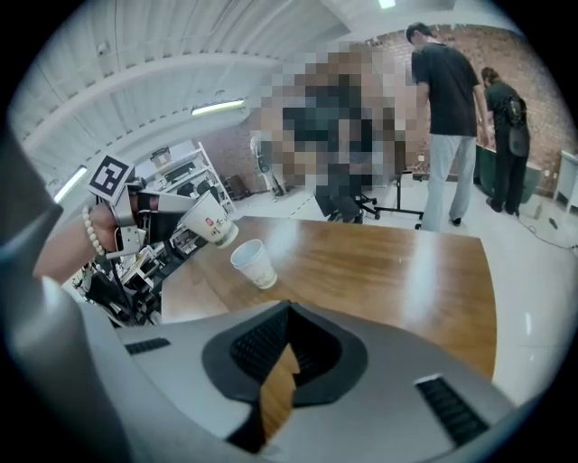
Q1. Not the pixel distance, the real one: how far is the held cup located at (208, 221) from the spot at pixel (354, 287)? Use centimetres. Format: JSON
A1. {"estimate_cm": 27.9}

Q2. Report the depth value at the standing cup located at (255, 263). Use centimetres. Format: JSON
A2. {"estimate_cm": 25.5}

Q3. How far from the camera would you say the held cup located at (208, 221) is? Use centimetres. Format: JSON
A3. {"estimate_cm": 20.1}

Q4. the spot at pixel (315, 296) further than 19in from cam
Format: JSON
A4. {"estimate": false}

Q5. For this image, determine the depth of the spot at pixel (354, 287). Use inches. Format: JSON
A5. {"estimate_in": 8.9}

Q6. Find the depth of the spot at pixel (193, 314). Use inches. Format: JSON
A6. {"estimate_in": 11.9}

